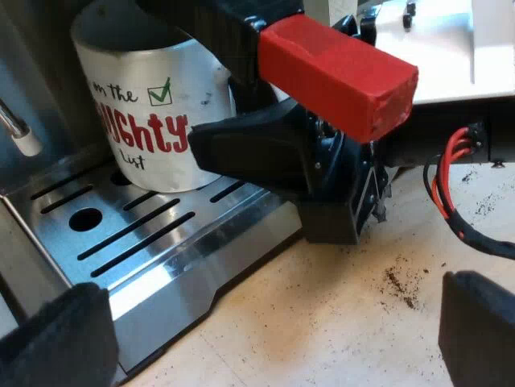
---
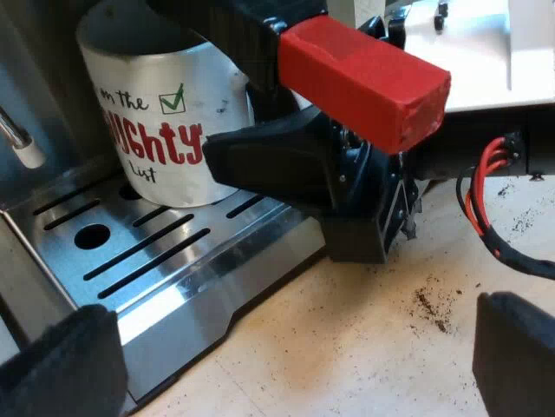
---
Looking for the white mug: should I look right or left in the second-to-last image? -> Left
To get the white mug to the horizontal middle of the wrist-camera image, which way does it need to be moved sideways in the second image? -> Right
